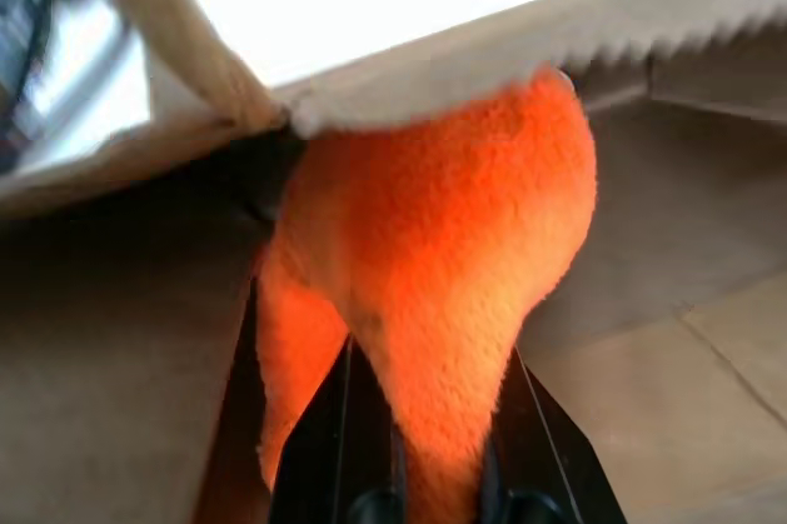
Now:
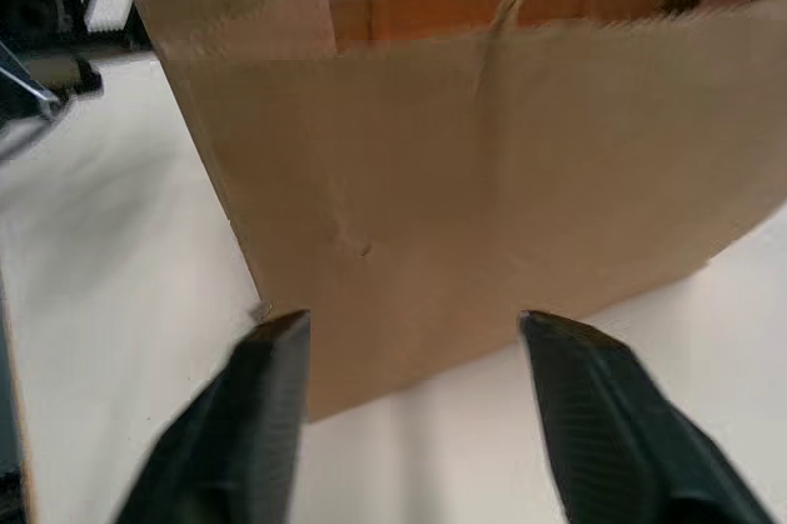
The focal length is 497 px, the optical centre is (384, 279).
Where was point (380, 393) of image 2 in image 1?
out of view
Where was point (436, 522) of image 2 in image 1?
out of view
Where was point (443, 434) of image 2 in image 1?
out of view
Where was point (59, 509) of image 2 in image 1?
out of view
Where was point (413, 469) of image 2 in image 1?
out of view
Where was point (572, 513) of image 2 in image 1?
on the gripper
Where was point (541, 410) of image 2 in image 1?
on the gripper
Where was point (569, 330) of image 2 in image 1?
on the gripper
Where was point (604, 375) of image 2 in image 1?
on the gripper
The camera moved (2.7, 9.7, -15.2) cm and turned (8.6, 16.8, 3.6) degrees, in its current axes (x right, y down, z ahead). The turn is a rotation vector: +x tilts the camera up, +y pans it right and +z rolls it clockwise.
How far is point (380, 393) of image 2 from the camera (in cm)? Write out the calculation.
In image 1: out of view, so can't triangulate
Depth ≈ 19.6 cm
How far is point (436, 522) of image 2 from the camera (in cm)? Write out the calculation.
In image 1: out of view, so can't triangulate
Depth ≈ 17.3 cm
